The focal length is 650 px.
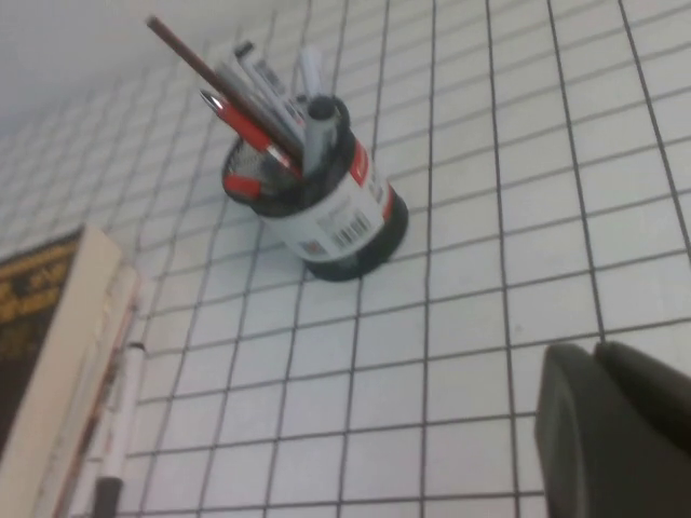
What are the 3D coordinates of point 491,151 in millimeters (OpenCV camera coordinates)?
(107, -79, 452)

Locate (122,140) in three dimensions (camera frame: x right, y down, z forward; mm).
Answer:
(-246, -144, 753)

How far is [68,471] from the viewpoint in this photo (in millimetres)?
460

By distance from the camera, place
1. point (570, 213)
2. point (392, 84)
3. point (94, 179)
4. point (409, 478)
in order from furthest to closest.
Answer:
point (94, 179) > point (392, 84) > point (570, 213) > point (409, 478)

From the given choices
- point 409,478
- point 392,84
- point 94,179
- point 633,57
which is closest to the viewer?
point 409,478

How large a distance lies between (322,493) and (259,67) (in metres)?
0.254

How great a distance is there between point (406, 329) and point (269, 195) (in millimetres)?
117

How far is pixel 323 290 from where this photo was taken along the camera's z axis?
456 millimetres

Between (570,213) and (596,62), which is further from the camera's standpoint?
(596,62)

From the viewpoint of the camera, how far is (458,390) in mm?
362

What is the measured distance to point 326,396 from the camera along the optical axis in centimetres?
40.3

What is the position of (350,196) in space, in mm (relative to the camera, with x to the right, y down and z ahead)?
(8, -43, 399)

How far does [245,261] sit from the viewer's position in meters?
0.515

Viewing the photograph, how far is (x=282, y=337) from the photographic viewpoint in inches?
17.72

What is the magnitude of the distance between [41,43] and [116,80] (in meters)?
0.100

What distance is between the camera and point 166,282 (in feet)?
1.813

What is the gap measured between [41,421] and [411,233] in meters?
0.284

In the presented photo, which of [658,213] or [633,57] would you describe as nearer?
[658,213]

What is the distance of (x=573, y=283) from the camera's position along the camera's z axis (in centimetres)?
36.3

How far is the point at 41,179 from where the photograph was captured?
0.801m

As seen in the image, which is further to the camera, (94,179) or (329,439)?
(94,179)

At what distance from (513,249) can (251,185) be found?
0.162 meters

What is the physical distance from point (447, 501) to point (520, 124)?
0.848 ft
